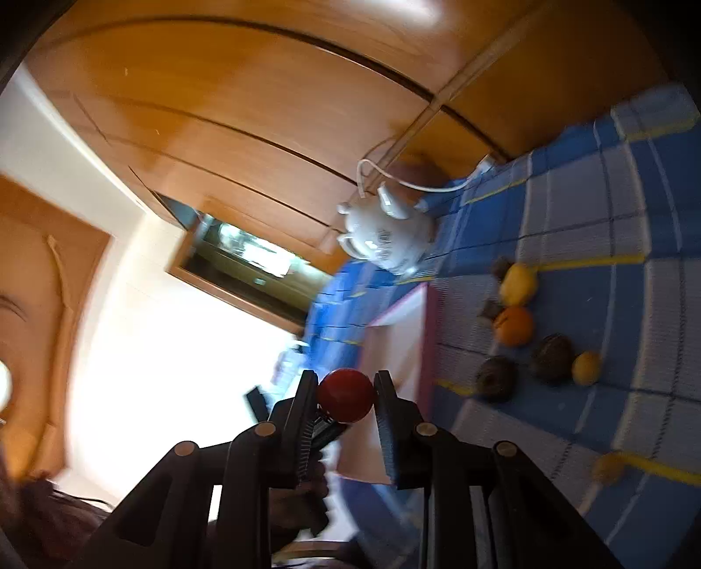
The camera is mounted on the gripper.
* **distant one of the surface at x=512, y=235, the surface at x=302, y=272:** surface at x=302, y=272
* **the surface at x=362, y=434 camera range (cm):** 42.0
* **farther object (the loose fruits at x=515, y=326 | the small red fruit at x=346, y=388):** loose fruits
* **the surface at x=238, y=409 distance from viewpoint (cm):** 270.5
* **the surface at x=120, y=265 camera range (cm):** 237.0
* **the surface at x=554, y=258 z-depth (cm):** 22.0
